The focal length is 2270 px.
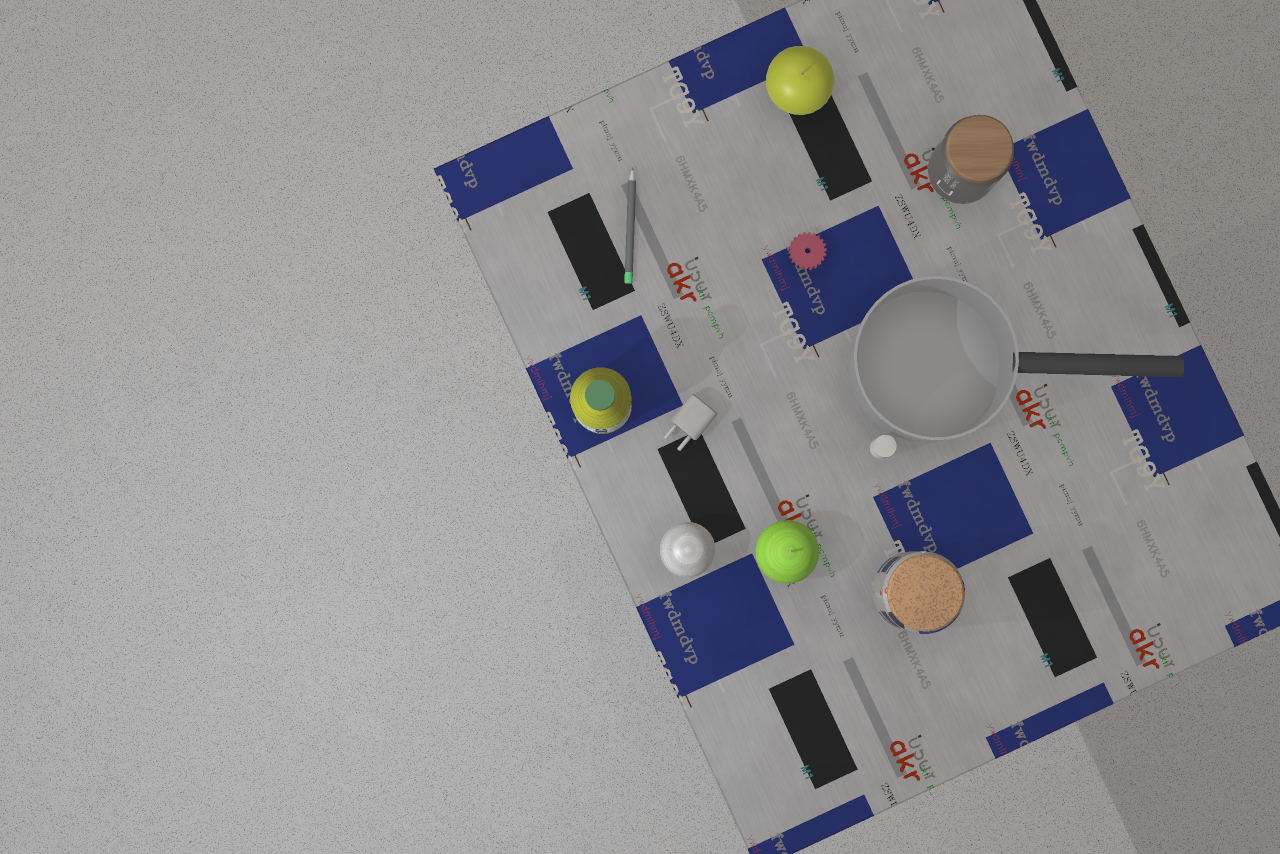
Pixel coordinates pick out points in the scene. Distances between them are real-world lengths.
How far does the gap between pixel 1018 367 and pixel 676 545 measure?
0.399 meters

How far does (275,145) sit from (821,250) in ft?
3.324

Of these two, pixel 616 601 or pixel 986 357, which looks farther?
pixel 616 601

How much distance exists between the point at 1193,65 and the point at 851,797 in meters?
1.273

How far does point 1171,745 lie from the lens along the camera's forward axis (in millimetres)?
3091

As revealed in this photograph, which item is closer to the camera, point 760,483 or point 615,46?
point 760,483

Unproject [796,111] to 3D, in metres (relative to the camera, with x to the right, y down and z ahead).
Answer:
(0.166, -0.335, 2.411)

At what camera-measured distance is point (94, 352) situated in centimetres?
312.5

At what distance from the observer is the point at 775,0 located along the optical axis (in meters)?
3.149

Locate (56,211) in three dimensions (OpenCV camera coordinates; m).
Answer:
(-0.805, -0.297, 3.136)

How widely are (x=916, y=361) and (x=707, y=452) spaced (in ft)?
0.801

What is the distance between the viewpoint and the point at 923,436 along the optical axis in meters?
2.339

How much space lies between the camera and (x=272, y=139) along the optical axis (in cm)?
314.0

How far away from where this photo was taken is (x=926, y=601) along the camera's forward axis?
90.30 inches

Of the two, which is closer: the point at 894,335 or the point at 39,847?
the point at 894,335

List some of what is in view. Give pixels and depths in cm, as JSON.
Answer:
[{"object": "bottle", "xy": [601, 400], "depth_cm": 228.6}, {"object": "ball", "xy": [687, 549], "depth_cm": 236.9}]

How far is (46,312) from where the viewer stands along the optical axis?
3.128 metres

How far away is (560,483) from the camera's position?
10.213 ft
